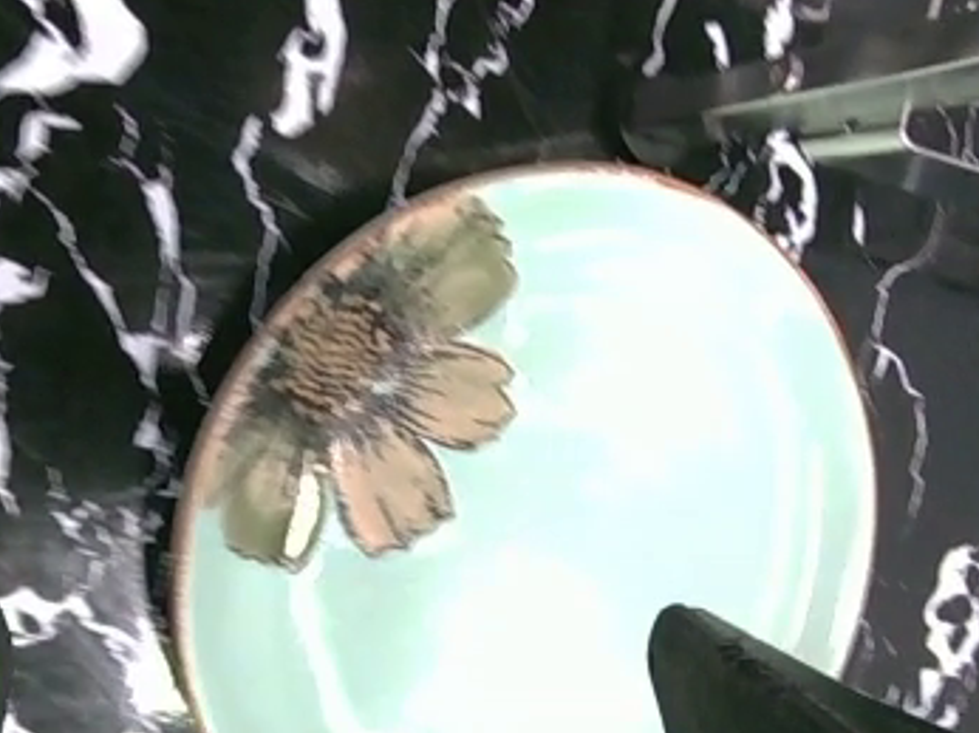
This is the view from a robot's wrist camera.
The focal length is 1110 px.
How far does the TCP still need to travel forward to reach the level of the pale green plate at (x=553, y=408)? 0.119 meters
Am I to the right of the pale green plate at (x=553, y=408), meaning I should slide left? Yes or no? no
